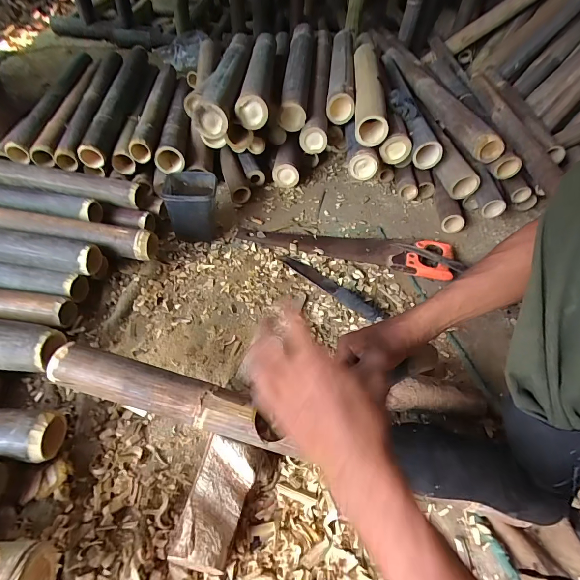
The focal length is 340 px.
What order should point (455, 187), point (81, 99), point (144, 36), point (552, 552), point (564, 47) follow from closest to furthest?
1. point (552, 552)
2. point (455, 187)
3. point (81, 99)
4. point (564, 47)
5. point (144, 36)

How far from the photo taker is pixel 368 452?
0.845ft

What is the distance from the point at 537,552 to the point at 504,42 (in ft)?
5.641

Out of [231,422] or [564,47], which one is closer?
[231,422]

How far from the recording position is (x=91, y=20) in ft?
4.941

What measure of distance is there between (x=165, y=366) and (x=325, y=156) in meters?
0.787

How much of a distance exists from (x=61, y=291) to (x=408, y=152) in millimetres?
815

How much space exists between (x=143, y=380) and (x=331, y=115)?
30.50 inches

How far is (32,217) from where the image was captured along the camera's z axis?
0.652m

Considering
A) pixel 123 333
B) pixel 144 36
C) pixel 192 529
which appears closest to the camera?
pixel 192 529

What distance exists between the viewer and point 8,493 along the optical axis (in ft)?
1.430

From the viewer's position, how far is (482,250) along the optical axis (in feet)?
2.764

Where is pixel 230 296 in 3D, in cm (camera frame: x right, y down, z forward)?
(-12.0, 1.2, 69.5)

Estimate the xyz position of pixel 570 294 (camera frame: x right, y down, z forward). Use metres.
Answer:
(0.203, 0.003, 0.248)

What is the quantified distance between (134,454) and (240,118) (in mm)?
696

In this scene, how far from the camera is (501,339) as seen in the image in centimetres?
68.2

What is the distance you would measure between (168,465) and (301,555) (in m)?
0.215

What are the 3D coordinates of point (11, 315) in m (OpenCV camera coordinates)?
(-0.476, 0.043, 0.587)

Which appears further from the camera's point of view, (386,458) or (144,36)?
(144,36)

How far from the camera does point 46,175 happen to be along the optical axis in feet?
2.446

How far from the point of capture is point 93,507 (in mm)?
450

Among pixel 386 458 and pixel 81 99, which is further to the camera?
pixel 81 99

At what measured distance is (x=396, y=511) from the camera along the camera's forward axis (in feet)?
0.780
